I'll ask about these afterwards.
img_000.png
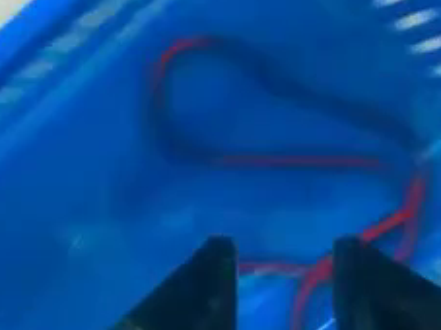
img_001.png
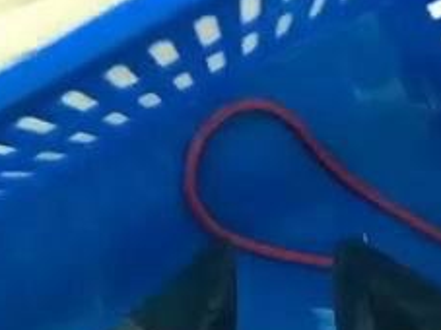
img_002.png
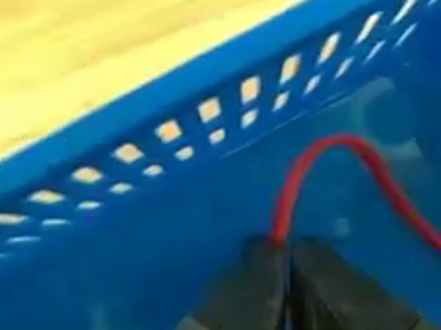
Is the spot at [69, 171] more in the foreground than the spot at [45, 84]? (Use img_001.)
nope

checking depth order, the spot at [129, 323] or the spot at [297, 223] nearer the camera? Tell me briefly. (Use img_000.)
The spot at [129, 323], it seems.

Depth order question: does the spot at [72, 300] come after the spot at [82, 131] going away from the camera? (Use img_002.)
yep

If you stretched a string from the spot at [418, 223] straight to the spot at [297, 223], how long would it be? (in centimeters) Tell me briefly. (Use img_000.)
roughly 3.2cm

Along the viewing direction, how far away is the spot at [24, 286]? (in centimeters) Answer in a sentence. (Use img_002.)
It's roughly 13.4cm from the lens.

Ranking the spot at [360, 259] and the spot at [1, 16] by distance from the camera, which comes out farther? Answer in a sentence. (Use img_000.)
The spot at [1, 16] is the more distant one.

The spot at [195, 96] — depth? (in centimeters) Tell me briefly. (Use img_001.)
Around 12.6cm.

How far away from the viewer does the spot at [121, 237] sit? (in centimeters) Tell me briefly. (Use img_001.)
About 13.3cm.

